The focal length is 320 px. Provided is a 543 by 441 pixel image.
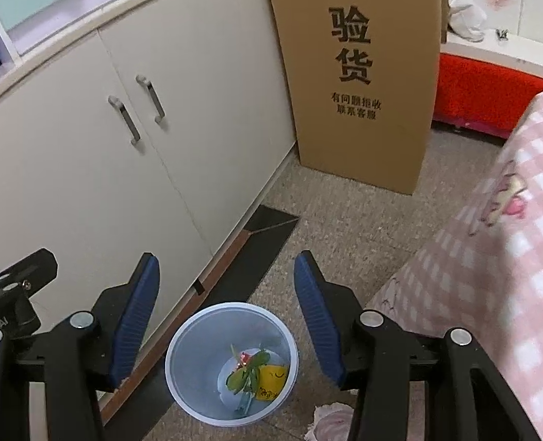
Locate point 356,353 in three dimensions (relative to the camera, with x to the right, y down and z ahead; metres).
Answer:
(0.022, 0.034, 0.075)

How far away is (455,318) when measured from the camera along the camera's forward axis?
0.18 metres

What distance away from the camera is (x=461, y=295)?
0.17 metres

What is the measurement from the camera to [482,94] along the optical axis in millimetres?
904

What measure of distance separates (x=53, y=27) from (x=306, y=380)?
3.043 ft

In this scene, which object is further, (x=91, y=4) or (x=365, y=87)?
(x=365, y=87)

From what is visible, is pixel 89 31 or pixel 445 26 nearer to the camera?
pixel 89 31

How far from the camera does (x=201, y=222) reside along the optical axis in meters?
0.79

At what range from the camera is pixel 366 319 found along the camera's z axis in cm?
8.2

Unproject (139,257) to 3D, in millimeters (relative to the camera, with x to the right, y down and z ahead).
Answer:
(-276, 84, 632)

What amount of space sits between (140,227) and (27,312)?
545mm

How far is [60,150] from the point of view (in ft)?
1.31

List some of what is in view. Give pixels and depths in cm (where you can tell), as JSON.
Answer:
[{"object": "pink checked cover", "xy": [535, 273]}, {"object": "pale blue bin", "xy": [189, 356], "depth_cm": 60.8}, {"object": "yellow wrapper", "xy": [273, 379], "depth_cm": 68.3}]

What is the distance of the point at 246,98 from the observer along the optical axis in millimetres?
783

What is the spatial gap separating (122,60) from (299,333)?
735mm

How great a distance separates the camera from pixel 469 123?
1027 millimetres

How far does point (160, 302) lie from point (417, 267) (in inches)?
25.58

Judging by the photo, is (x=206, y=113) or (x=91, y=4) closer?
(x=91, y=4)
